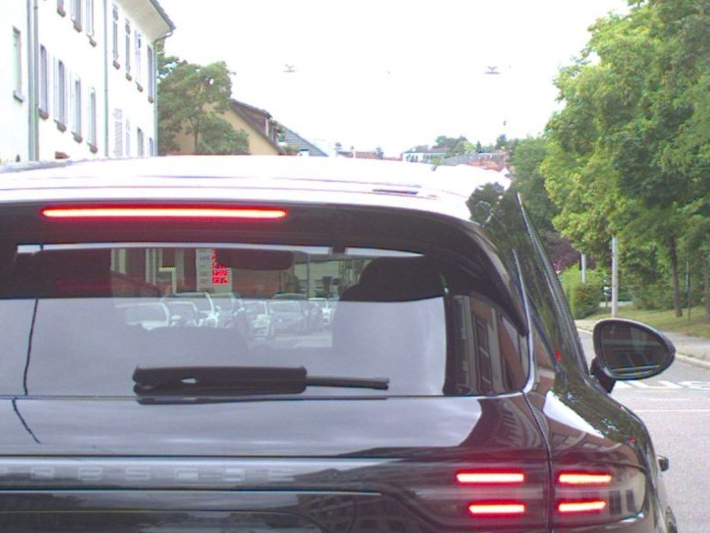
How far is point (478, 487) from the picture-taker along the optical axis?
5.36m

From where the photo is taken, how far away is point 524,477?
17.7ft

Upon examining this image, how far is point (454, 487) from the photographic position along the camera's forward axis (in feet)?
17.5

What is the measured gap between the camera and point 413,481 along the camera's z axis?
5.31 meters

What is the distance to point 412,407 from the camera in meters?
5.38

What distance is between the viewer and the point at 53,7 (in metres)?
77.0

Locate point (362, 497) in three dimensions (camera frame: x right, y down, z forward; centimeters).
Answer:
(1, 39, 531)

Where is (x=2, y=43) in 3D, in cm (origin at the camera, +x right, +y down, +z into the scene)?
(-774, -488, 6897)

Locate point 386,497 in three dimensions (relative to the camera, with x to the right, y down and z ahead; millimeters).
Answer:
(55, 394, 5346)

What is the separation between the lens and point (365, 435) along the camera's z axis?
17.6 ft

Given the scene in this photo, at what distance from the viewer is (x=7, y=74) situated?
229 ft

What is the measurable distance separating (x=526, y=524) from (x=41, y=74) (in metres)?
69.5

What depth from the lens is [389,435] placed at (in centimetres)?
532
